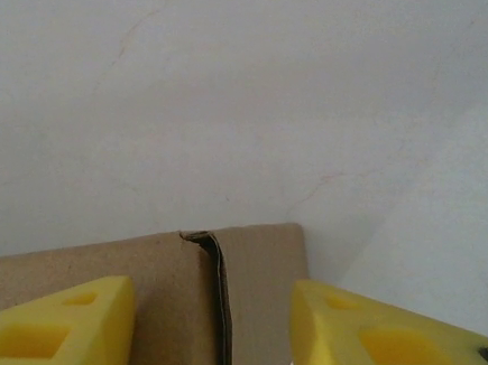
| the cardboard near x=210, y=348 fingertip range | 1.8 centimeters |
